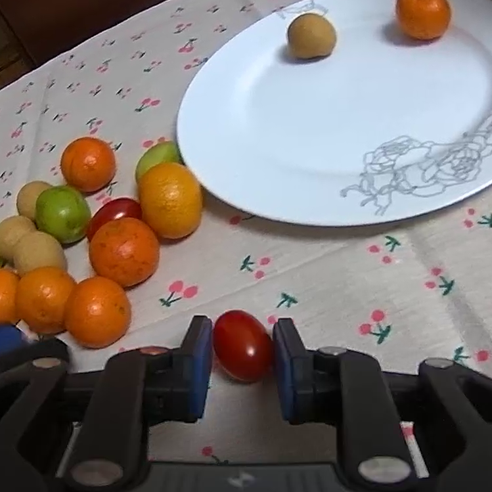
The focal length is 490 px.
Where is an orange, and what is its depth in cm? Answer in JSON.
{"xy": [422, 12], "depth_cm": 24.5}
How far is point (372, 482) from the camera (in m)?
0.054
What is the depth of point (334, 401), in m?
0.096
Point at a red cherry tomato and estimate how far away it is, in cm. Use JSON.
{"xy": [244, 347], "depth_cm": 15.3}
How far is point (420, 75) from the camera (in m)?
0.243
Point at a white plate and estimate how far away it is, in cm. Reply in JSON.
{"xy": [313, 114], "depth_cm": 25.1}
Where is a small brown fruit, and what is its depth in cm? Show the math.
Pixel: (311, 37)
Opposite edges: (286, 36), (337, 36)
Size in the image = 337 − 286 = 51 px
Actual size ≈ 3.0 cm
Distance = focal length × actual size ÷ size in the image = 490 × 3.0 ÷ 51 = 28.8 cm
